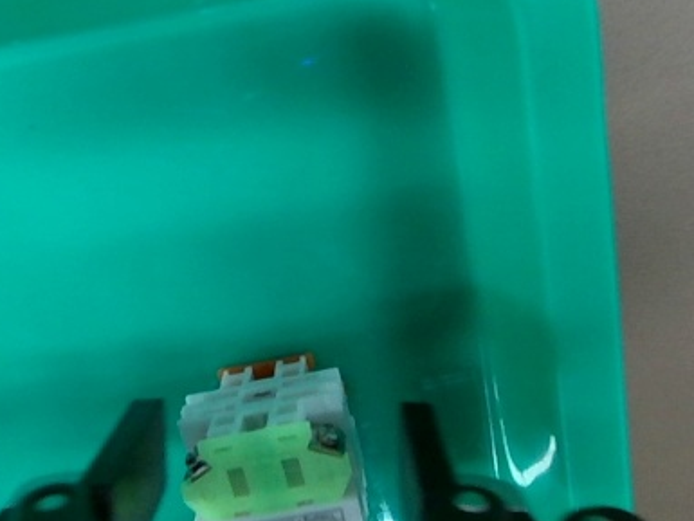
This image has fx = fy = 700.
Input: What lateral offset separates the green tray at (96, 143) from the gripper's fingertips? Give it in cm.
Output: 4.1 cm to the left
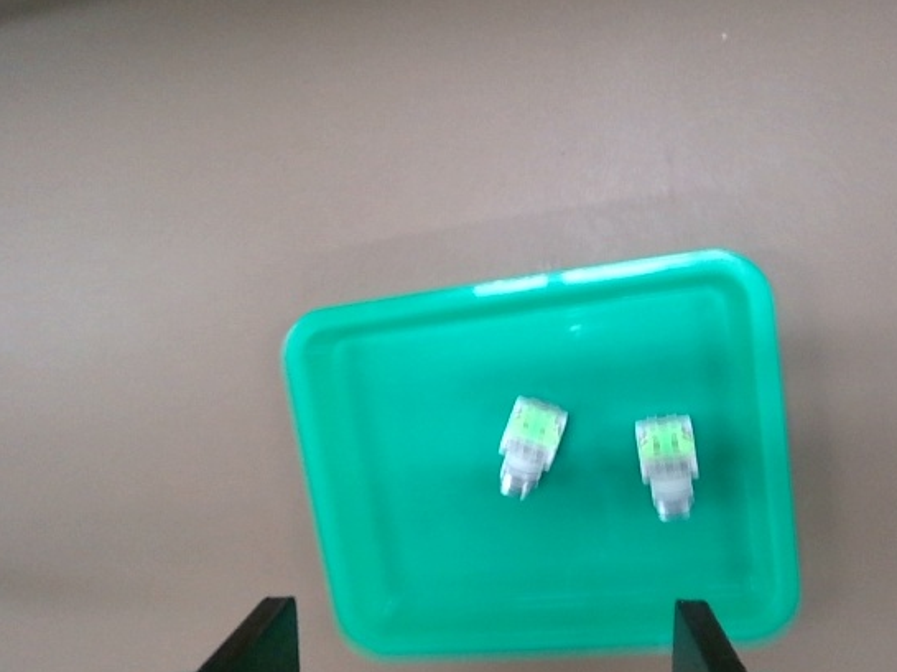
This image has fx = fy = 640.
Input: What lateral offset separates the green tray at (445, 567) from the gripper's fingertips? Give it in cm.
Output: 5.5 cm to the left
